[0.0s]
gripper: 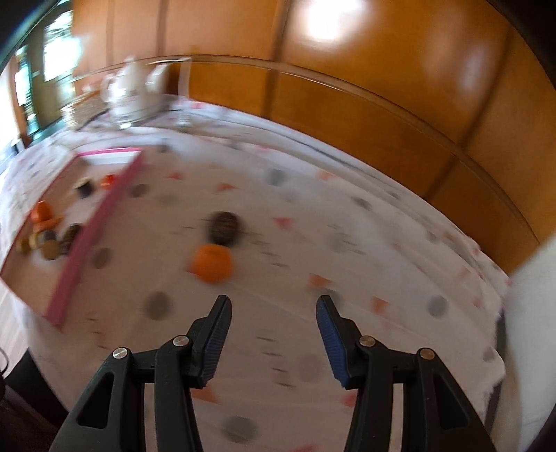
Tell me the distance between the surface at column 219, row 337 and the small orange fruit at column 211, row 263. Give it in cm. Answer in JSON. {"estimate_cm": 12}
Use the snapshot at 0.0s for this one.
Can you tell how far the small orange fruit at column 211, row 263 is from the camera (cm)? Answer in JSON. {"estimate_cm": 20}
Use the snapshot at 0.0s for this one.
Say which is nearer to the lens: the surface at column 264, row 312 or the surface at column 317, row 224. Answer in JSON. {"estimate": "surface at column 264, row 312"}
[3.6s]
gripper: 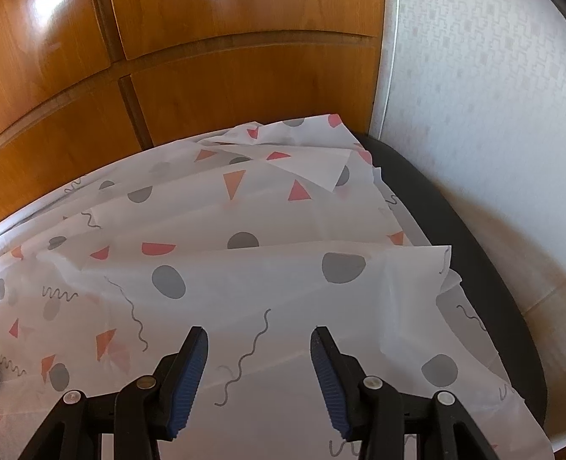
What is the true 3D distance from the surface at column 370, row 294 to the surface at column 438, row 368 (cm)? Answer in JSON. {"estimate_cm": 8}
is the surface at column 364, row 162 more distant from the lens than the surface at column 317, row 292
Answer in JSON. {"estimate": true}
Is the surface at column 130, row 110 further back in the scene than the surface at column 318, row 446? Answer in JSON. {"estimate": true}
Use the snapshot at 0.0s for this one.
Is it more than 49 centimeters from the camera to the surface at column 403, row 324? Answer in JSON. {"estimate": false}
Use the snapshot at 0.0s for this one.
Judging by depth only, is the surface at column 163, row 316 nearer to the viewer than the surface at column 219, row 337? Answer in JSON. {"estimate": false}
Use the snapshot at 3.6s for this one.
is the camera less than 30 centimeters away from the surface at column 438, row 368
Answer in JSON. {"estimate": true}
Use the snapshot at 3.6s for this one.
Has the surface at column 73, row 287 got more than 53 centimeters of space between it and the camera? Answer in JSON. {"estimate": false}
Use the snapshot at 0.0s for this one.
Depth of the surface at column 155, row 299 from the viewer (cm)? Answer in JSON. {"estimate_cm": 20}
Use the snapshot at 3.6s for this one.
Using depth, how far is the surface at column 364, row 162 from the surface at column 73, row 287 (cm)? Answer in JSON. {"estimate_cm": 37}
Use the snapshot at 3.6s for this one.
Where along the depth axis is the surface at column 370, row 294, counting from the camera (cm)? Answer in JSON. {"estimate_cm": 17}
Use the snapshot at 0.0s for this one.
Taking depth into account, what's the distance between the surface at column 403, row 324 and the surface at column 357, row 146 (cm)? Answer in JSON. {"estimate_cm": 33}
